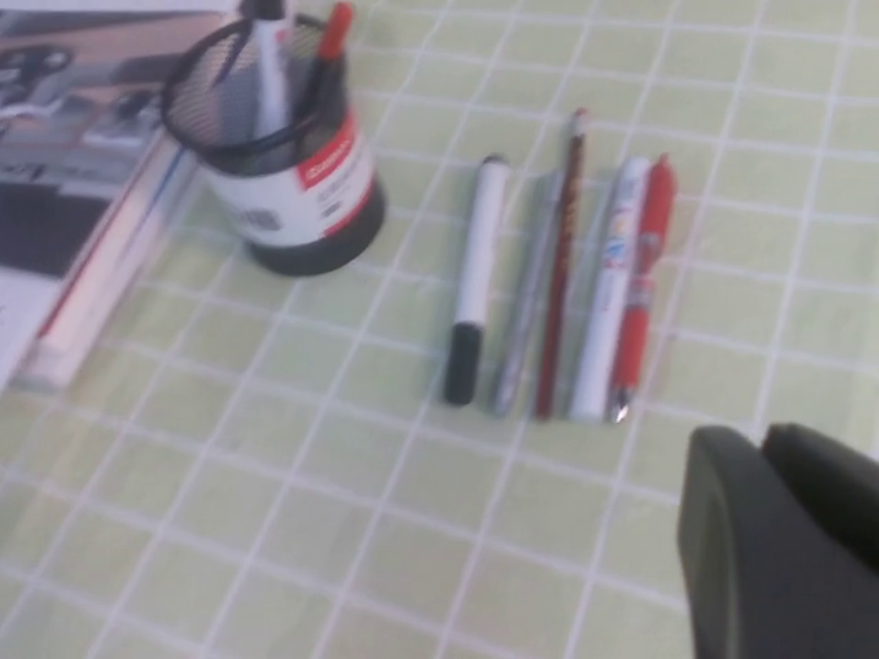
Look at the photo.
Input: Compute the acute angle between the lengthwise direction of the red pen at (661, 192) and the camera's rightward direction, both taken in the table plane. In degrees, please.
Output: about 75°
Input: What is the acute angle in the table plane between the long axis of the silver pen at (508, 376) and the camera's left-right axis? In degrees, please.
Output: about 76°
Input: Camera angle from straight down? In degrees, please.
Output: about 34°
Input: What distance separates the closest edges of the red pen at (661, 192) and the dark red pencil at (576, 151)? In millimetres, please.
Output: about 25 mm
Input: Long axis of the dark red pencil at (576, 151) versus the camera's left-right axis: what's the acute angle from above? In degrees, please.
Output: about 80°
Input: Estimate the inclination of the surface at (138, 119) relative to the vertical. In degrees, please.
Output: about 89°
